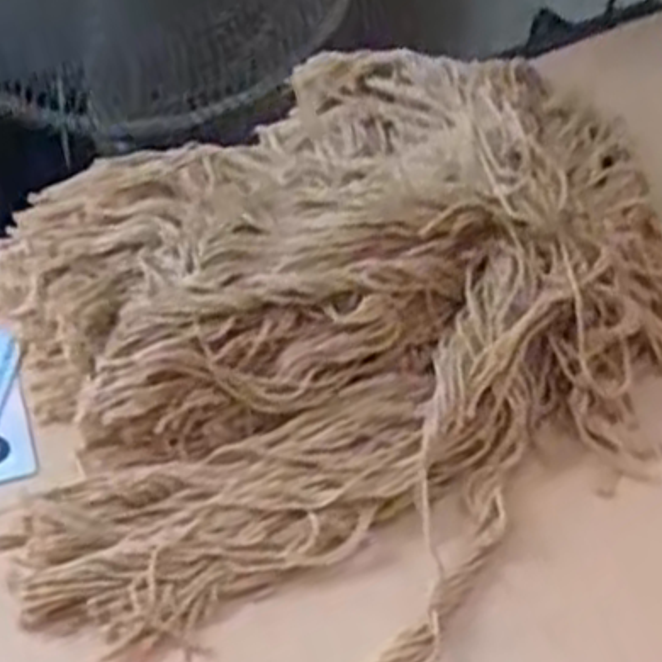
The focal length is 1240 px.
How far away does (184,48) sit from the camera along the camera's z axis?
0.96m

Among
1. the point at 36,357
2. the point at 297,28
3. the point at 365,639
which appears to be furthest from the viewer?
the point at 297,28

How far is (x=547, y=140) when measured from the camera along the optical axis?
63.9 centimetres

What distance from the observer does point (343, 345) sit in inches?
21.89

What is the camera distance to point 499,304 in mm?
565

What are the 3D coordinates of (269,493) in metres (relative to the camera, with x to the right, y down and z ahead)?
(-0.026, 0.068, 0.520)

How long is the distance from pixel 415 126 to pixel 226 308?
183mm

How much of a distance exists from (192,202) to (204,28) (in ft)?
1.25

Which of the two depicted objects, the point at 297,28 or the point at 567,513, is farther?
the point at 297,28

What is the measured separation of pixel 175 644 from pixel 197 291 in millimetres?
162

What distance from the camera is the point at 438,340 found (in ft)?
1.85

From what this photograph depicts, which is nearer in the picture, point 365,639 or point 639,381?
point 365,639

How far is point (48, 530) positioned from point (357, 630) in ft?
0.45

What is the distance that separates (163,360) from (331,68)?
23.6 cm

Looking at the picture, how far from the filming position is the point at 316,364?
21.73 inches

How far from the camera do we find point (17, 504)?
524 millimetres

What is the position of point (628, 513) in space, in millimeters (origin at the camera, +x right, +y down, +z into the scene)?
(125, 77, 534)

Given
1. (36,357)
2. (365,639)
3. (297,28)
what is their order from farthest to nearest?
(297,28)
(36,357)
(365,639)

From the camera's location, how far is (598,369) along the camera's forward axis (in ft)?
1.86

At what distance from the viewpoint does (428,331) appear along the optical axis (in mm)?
564

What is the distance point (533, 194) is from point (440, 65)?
122 mm

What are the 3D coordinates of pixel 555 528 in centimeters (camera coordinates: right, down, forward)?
(9.3, 8.2, 52.2)

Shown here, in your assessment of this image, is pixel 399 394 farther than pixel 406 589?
Yes
